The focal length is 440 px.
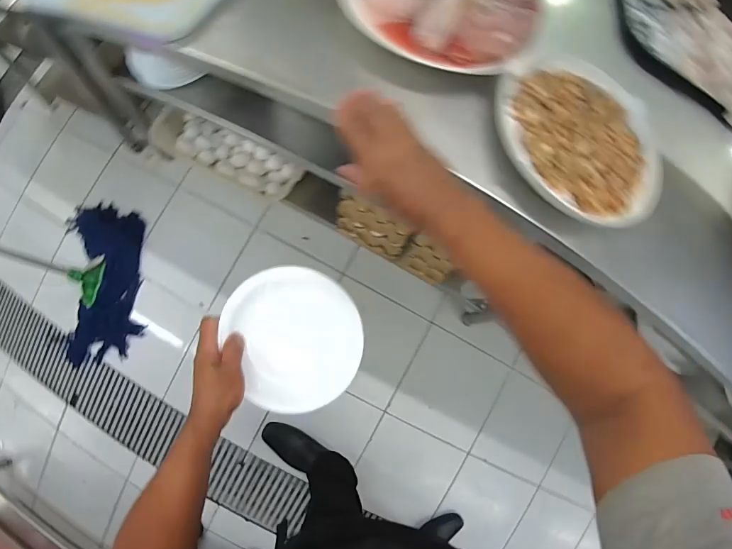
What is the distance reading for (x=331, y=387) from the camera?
1.756 feet

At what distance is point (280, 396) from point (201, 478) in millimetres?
147

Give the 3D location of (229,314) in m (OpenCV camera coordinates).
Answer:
(-0.173, 0.049, 0.534)

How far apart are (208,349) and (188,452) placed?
130mm

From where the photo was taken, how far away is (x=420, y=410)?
1.26 metres

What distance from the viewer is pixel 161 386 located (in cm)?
117.9

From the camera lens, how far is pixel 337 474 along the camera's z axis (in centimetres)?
109.8

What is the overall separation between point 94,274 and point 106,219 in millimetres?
192

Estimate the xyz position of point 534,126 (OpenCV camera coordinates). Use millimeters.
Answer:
(193, -173, 455)

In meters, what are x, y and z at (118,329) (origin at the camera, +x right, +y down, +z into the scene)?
(-0.762, 0.153, 1.179)

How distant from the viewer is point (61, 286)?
117.7cm

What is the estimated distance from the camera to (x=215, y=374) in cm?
47.5

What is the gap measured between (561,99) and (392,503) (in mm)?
1178

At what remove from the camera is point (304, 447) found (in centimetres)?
115.7

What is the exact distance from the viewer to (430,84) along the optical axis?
484 millimetres

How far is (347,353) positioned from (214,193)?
956 mm

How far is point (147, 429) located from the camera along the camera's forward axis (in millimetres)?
1149
